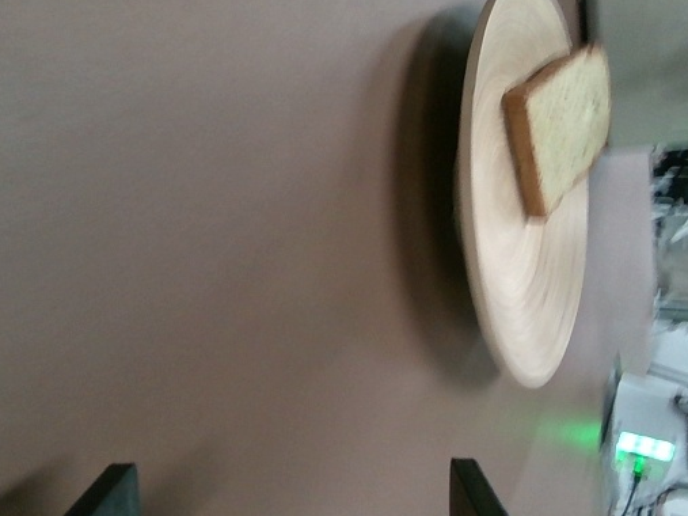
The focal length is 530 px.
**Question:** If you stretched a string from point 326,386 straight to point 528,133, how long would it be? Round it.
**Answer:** 10 inches

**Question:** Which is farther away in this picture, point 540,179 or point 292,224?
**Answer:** point 540,179

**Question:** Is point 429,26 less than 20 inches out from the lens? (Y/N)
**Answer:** Y

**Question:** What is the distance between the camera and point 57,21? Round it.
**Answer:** 6 inches

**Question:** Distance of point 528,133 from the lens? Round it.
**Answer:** 15 inches

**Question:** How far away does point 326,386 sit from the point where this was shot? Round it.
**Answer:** 10 inches

